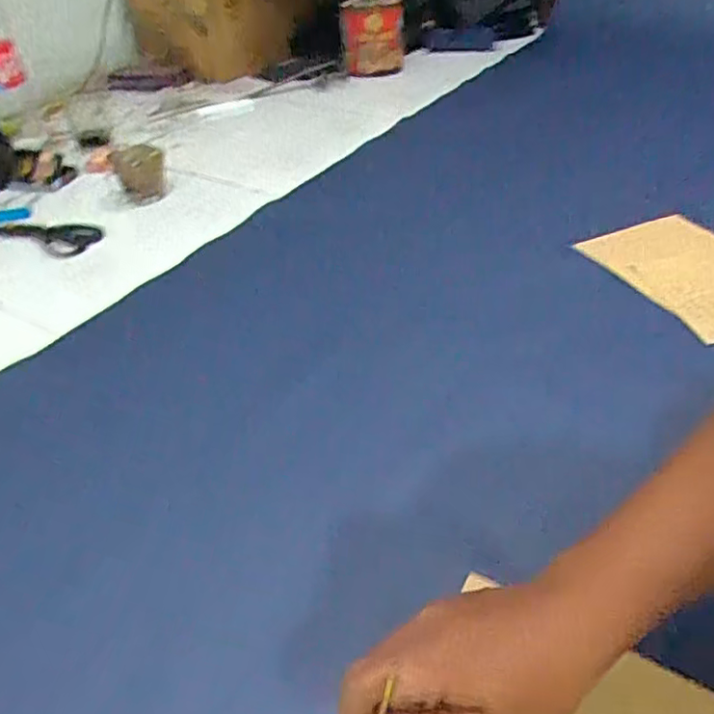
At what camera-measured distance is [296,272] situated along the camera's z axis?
2.837ft

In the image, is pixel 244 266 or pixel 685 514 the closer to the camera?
pixel 685 514

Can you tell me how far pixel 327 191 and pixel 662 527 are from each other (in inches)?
28.92

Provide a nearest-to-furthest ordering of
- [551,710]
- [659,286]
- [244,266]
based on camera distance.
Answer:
[551,710], [659,286], [244,266]

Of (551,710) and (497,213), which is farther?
(497,213)

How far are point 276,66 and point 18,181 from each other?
79.6 centimetres

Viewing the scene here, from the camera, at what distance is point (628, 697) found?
0.355m

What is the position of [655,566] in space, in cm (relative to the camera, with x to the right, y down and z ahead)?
(15.3, 10.7, 31.3)

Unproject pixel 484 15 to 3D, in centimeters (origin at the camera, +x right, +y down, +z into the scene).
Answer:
(39.1, -105.1, 181.4)

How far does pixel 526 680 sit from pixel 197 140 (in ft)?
3.687

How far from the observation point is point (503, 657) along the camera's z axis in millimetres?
296

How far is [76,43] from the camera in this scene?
1226 mm

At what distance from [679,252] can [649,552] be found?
56.0cm

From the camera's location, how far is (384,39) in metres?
1.412

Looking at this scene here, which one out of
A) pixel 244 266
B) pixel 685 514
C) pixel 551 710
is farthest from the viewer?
pixel 244 266

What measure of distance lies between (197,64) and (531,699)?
4.893ft

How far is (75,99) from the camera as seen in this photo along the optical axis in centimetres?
101.9

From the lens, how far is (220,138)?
3.984 ft

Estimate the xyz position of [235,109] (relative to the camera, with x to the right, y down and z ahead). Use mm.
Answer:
(-244, -498, 1190)

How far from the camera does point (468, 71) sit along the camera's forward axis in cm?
157.4

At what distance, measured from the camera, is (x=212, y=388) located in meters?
0.769

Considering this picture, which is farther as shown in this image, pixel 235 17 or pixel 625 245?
pixel 235 17

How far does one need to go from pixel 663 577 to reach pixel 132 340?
609mm
